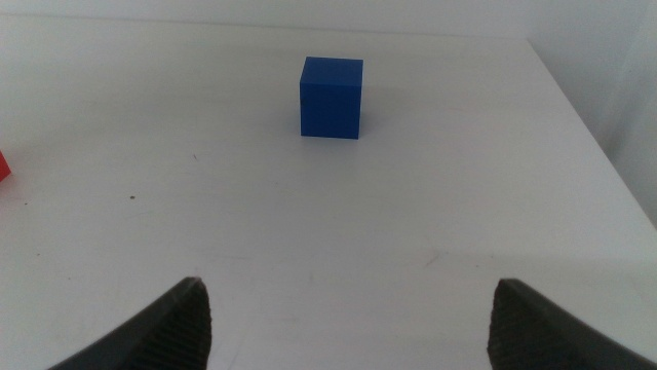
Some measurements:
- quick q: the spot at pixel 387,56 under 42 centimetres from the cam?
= nope
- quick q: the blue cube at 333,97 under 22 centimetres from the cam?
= nope
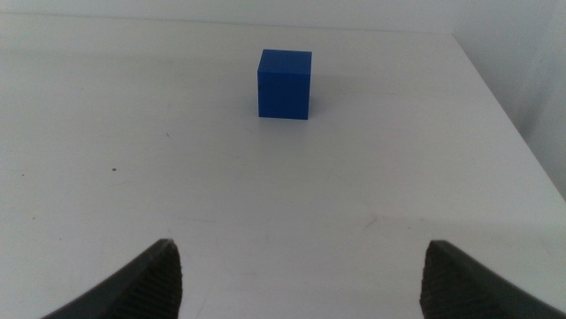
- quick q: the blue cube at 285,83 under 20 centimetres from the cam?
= nope
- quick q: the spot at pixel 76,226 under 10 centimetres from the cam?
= nope
